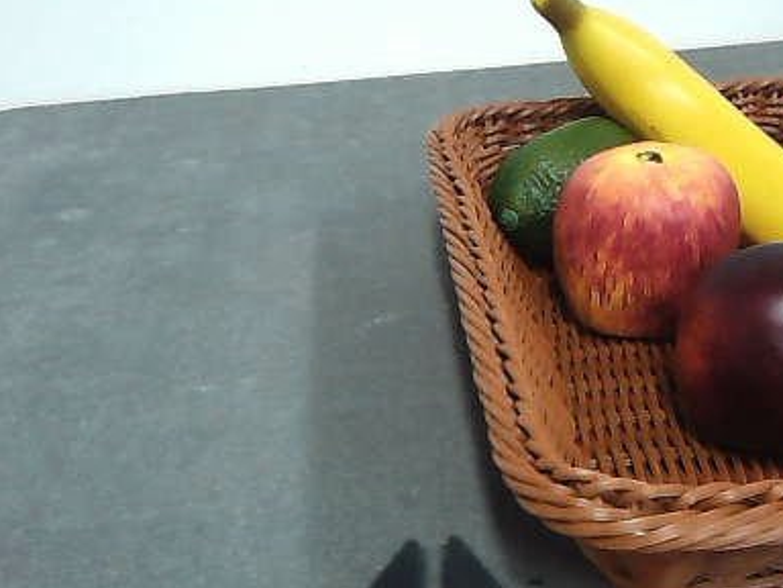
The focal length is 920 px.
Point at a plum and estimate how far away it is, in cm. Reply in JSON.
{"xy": [781, 346], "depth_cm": 26.1}
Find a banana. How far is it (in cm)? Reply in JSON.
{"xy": [706, 119], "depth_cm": 38.7}
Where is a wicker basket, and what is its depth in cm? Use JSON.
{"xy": [584, 476], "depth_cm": 21.6}
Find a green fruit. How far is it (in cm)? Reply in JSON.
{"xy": [553, 180], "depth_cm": 38.3}
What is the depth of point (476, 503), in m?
0.302
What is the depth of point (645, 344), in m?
0.355
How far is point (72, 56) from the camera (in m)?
0.669
